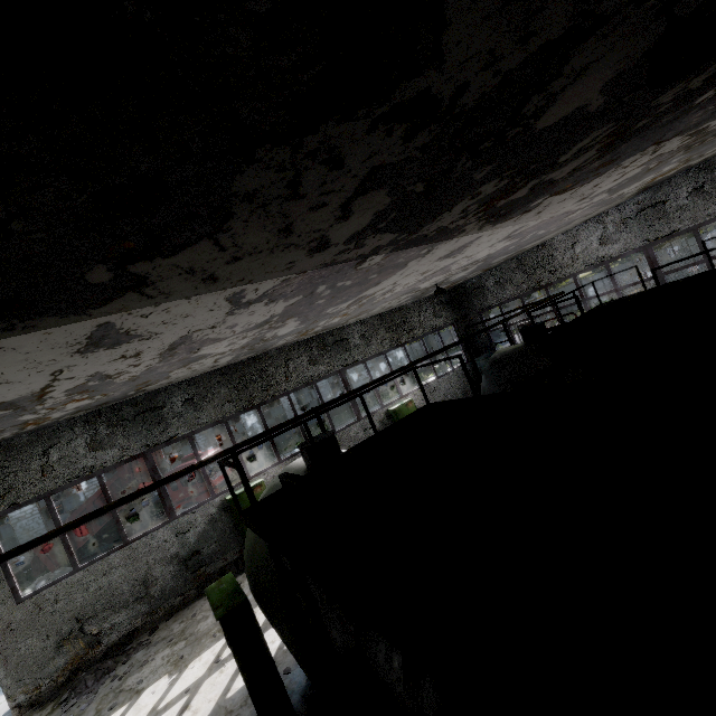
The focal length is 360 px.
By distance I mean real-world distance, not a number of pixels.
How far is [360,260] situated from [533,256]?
13.4m

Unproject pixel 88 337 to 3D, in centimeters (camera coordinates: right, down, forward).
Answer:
(-361, -28, 480)

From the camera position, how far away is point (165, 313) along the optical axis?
510 centimetres

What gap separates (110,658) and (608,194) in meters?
19.3

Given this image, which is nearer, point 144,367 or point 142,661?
point 144,367

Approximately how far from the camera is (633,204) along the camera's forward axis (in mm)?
13250

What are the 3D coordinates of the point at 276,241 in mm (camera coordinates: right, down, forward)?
(-948, -1366, 4184)

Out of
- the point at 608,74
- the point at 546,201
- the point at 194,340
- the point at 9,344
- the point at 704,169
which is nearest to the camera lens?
the point at 608,74

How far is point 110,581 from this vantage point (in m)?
10.7

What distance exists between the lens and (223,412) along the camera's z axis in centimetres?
1326

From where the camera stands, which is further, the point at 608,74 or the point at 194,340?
the point at 194,340

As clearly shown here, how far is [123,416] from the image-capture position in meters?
11.7

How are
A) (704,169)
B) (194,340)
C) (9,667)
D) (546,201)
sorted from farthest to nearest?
(704,169) → (9,667) → (546,201) → (194,340)

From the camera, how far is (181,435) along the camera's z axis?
1246 centimetres

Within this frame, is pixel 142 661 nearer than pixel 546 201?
No

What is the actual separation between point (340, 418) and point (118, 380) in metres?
29.9

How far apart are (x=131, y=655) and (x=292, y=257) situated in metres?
12.2

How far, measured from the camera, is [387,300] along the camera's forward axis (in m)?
14.0

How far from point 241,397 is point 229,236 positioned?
10.9 metres

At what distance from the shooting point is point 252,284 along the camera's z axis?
212 inches

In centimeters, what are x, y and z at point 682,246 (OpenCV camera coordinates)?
(3345, -1146, 3684)

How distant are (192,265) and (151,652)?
11.4 meters

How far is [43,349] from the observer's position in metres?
4.57
